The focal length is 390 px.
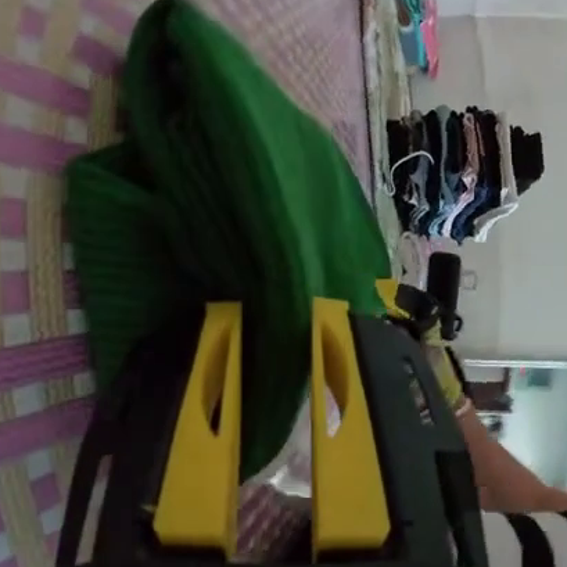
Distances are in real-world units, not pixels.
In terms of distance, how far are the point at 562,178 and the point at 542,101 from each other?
40.4cm

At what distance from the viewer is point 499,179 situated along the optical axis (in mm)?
773

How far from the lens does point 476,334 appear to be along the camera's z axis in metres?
1.843

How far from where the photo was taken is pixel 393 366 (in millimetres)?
93

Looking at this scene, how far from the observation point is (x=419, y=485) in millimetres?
66

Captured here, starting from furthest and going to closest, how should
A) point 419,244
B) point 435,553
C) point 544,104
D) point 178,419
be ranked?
1. point 544,104
2. point 419,244
3. point 178,419
4. point 435,553

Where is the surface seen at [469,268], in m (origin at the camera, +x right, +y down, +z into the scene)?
(0.930, -0.084, 1.822)

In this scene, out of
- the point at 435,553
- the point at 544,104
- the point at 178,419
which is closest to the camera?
the point at 435,553

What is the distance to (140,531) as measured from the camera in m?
0.059

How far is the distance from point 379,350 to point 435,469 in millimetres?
36

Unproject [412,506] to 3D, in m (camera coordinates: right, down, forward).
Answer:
(0.024, 0.041, 0.062)

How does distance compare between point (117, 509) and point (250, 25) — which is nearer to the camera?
point (117, 509)

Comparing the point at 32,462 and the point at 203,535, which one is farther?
the point at 32,462

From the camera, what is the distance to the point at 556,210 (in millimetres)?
1640

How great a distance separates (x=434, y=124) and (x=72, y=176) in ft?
2.870

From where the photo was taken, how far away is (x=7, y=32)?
8.4cm

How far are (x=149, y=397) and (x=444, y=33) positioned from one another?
2298 mm

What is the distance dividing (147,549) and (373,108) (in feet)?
2.839

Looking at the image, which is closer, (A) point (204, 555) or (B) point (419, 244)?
(A) point (204, 555)

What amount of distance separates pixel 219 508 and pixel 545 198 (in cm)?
211.6

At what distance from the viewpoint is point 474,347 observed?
6.065 feet

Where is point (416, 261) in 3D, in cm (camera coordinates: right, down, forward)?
(30.0, -5.2, 84.9)

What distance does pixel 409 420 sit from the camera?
7.9cm
